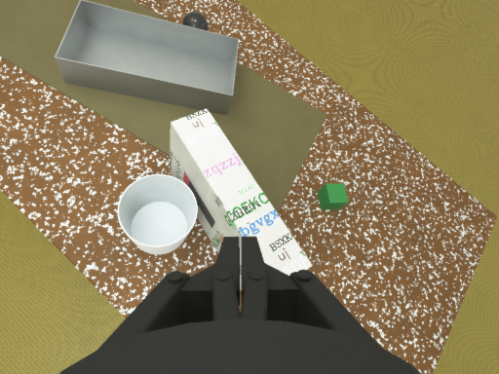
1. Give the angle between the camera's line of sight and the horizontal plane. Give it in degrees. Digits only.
62
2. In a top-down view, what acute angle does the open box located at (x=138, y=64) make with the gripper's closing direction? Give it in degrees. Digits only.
5
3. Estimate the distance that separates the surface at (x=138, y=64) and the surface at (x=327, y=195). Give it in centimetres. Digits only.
36.7
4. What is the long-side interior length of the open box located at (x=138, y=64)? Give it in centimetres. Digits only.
24.3
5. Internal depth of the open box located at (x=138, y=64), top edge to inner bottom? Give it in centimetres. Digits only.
4.8
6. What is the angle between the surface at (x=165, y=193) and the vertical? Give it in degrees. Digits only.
6
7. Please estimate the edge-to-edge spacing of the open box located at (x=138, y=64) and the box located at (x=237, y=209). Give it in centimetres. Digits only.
9.0
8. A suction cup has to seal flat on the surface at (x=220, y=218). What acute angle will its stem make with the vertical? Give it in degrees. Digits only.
90
